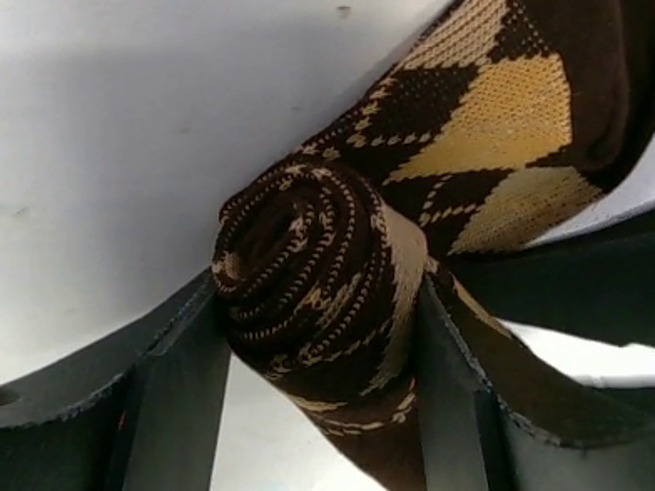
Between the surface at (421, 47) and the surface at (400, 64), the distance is 0.006 m.
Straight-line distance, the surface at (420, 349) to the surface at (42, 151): 0.083 m.
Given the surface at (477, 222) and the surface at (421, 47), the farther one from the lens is the surface at (477, 222).
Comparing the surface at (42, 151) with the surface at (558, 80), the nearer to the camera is the surface at (42, 151).
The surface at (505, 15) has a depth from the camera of 0.137 m.
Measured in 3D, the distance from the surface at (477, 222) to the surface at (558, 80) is 0.040 m.
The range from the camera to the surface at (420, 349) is 0.135 m.
